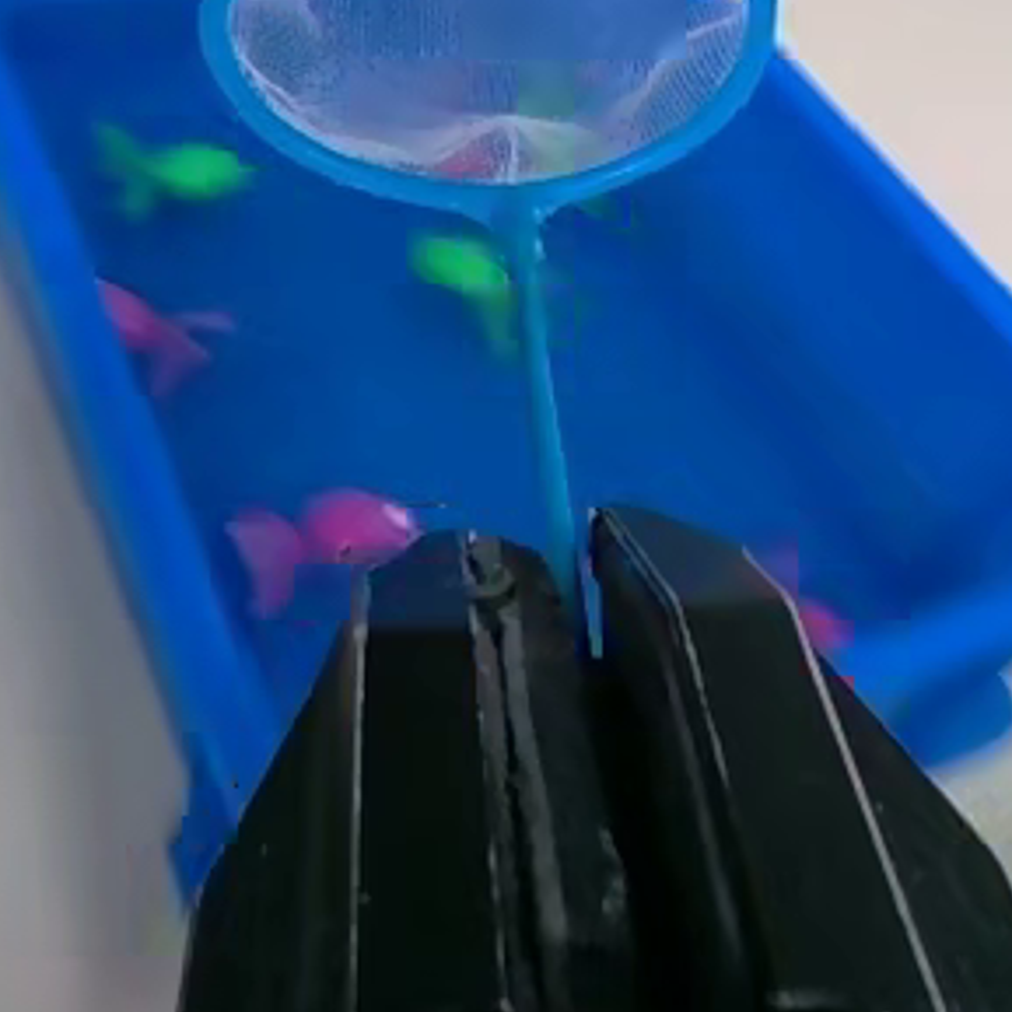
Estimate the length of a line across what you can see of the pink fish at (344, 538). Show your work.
Actual span: about 3.7 cm
Opposite edges: (247, 568), (414, 517)
Span in the image = sqrt((414 - 247)^2 + (568 - 517)^2) = 175 px
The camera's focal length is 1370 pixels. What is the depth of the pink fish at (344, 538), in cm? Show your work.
Distance = focal length * actual span / span in the image = 1370 * 3.7 / 175 = 29.0 cm
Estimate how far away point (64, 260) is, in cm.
25.6
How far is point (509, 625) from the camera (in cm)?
7.6
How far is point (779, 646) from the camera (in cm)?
7.1
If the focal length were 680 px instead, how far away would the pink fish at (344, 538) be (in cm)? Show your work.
Distance = focal length * actual span / span in the image = 680 * 3.7 / 175 = 14.4 cm
